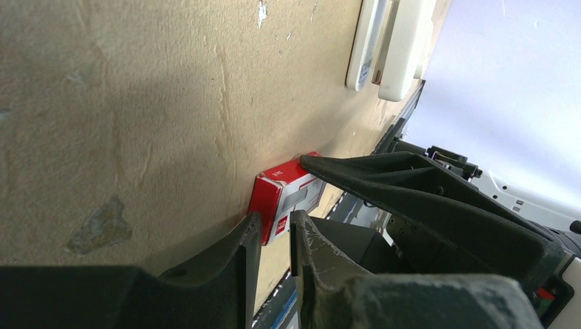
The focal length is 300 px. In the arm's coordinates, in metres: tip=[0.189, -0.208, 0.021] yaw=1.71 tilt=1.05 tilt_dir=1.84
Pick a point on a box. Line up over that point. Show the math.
Box: pixel (287, 191)
Spot straight below the gripper: (254, 205)
Gap right in the image ≈ 0.012 m
Gap up in the image ≈ 0.005 m
Image right, in the arm's axes = (cos(yaw), sin(yaw)) = (cos(1.71), sin(1.71)) = (-0.139, 0.990)
Image up, in the arm's axes = (-sin(yaw), cos(yaw)) = (-0.990, -0.139)
Move = gap right * image right + gap up * image up = 0.012 * (-0.139, 0.990) + 0.005 * (-0.990, -0.139) = (-0.007, 0.011) m
Goal = tip + move = (0.189, -0.208) + (-0.007, 0.011) = (0.182, -0.197) m
Length of the move = sqrt((-0.007)^2 + 0.011^2) = 0.013 m
Lined up to begin with (within 0.02 m)? 0.013 < 0.02, so yes
